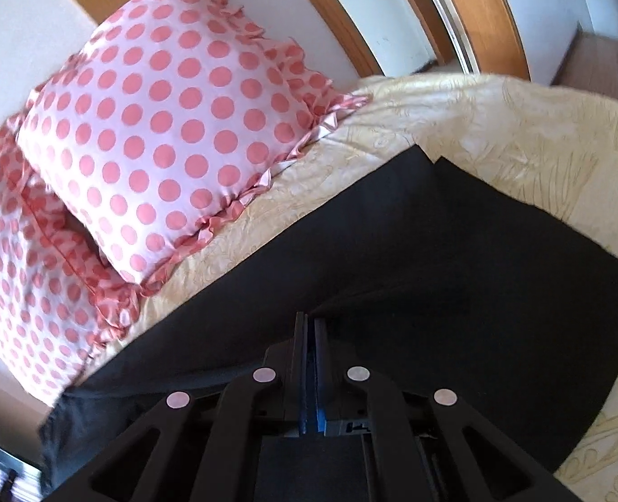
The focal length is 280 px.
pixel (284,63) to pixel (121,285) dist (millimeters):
432
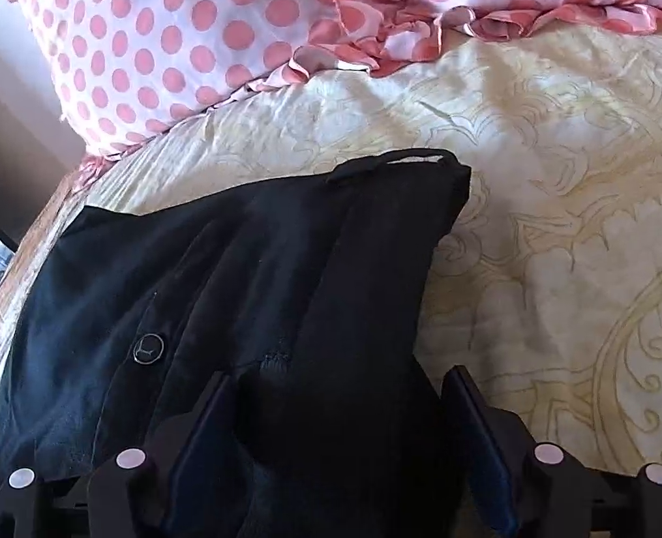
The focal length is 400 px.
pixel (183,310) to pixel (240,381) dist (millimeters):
50
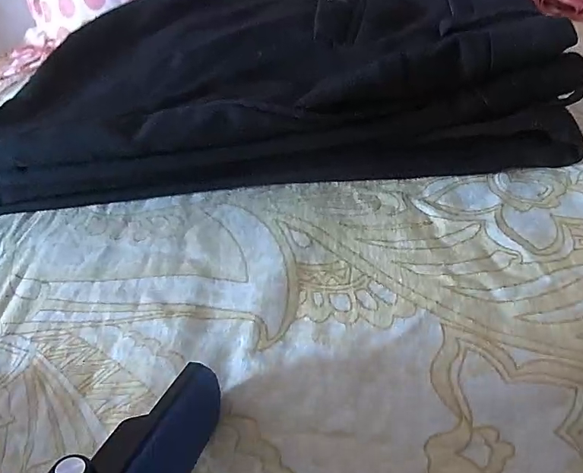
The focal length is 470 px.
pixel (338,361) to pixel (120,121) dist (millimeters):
131
